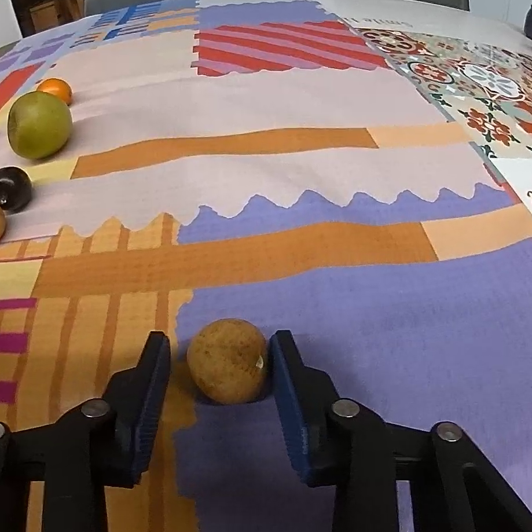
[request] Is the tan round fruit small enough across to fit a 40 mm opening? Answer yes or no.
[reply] Yes
